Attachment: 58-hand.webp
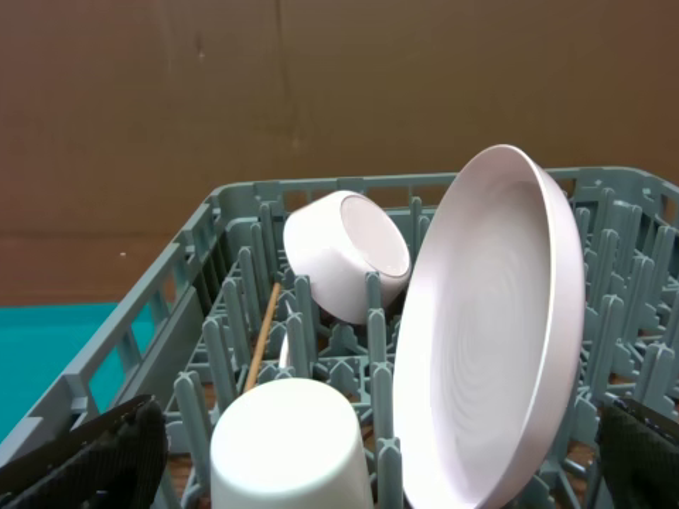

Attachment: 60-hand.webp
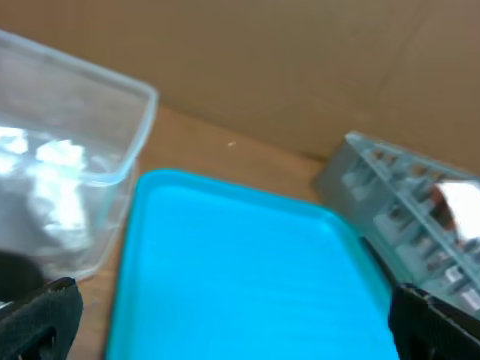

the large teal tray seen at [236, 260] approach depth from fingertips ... 200 millimetres
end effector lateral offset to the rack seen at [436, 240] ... 219 millimetres to the right
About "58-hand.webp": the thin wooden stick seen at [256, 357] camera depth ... 367 millimetres
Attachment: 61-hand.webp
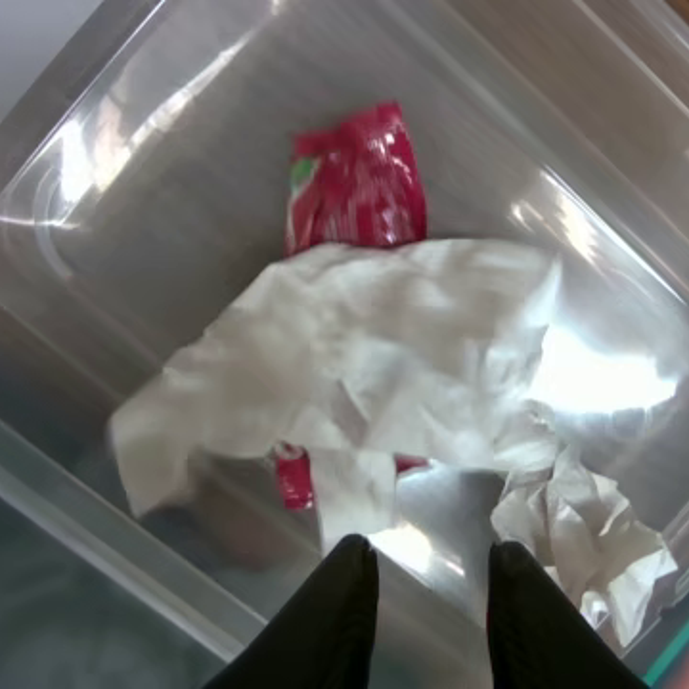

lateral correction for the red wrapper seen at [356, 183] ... 25 millimetres to the left
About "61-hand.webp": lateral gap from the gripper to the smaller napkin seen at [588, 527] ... 54 millimetres to the right
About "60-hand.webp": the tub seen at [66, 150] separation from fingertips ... 224 millimetres
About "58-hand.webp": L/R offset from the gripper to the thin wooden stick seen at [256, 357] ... 102 millimetres to the left
